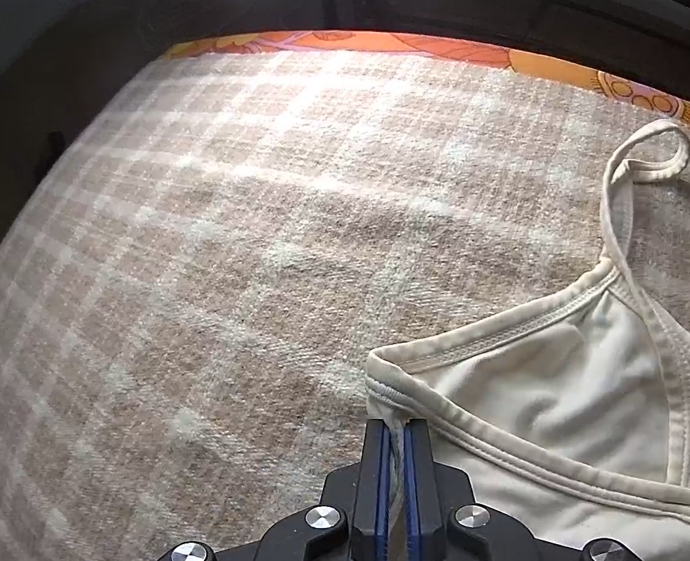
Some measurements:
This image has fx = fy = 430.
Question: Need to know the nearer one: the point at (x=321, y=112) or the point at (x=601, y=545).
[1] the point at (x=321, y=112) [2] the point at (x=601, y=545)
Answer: 2

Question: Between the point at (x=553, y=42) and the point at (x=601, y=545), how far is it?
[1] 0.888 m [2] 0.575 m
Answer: 1

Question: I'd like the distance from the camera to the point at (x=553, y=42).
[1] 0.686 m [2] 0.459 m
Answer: 1

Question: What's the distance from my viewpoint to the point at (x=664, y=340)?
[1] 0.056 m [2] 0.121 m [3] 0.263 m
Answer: 2

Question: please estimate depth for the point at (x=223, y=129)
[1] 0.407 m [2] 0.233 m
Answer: 2

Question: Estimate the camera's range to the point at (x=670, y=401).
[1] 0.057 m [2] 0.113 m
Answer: 2

